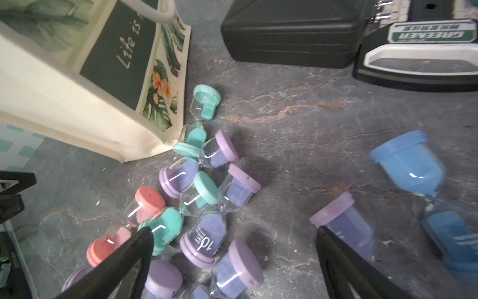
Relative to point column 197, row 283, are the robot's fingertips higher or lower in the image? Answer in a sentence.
The robot's fingertips are higher in the image.
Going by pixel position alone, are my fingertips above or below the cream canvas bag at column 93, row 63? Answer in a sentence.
The fingertips appear below the cream canvas bag at column 93, row 63 in the photo.
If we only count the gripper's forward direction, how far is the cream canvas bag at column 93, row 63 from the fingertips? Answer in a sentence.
Along where the gripper points, the separation between its tips and the cream canvas bag at column 93, row 63 is 0.117 m.
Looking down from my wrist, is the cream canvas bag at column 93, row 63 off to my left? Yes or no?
yes
